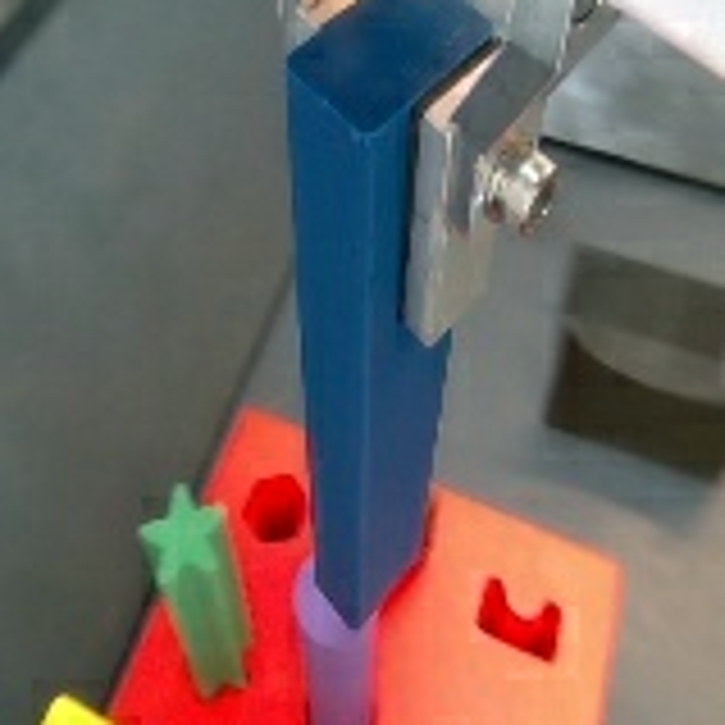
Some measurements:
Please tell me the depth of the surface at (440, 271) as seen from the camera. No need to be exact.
13 cm

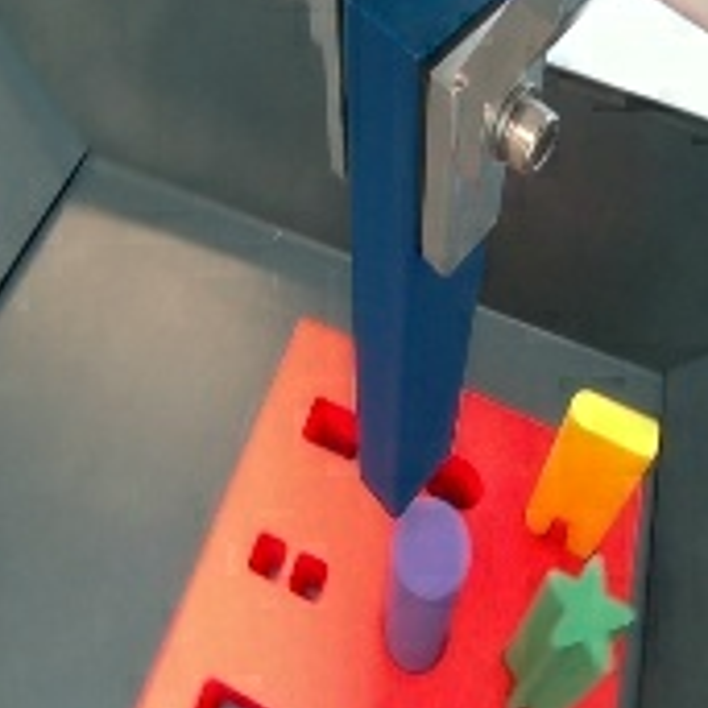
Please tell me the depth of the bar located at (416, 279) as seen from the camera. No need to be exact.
16 cm

